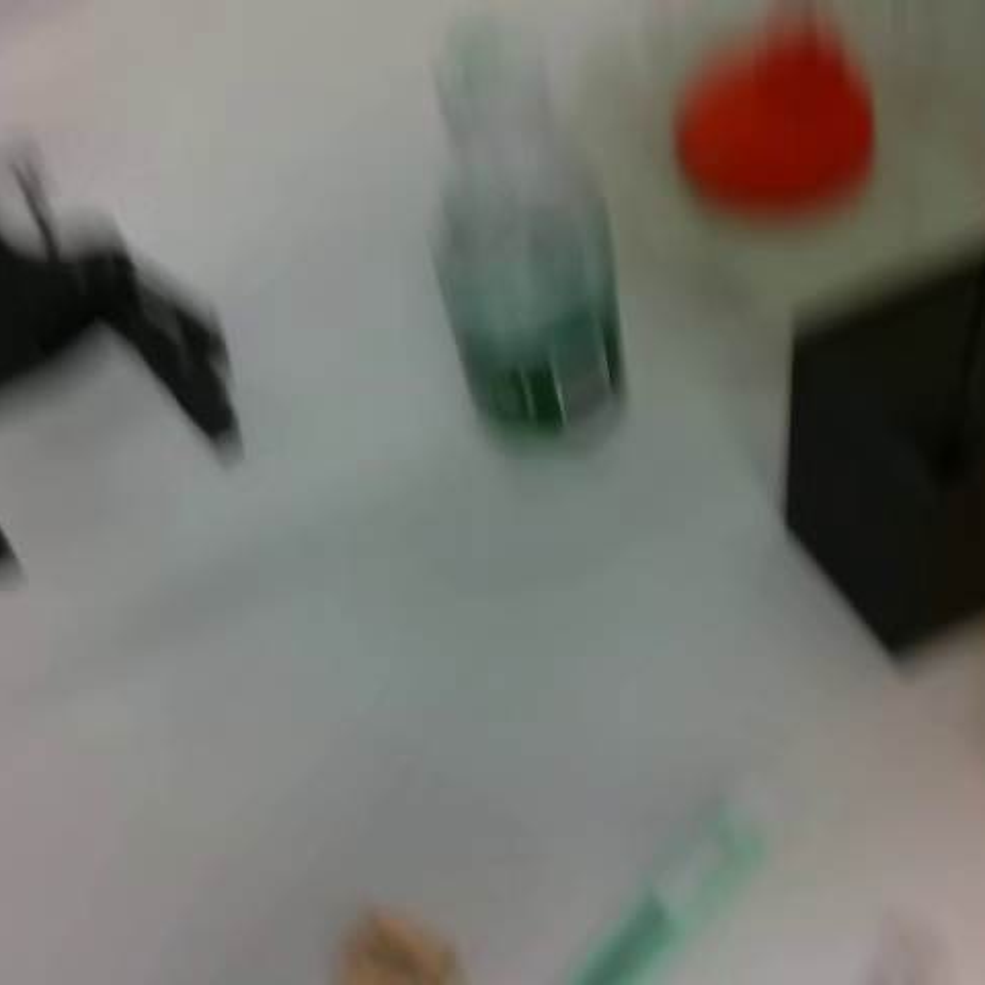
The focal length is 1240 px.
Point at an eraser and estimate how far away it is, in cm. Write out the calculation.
Location: (397, 951)
Endpoints: (343, 947), (450, 947)
Apparent size = 450 - 343 = 107 px
Actual size ~ 3.4 cm
Distance from the camera = focal length * actual size / apparent size = 1240 * 3.4 / 107 = 39.4 cm
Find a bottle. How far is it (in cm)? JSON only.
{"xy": [530, 308], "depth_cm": 44.7}
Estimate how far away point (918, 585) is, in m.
0.384
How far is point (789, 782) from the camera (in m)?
0.400
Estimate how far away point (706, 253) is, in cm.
56.6
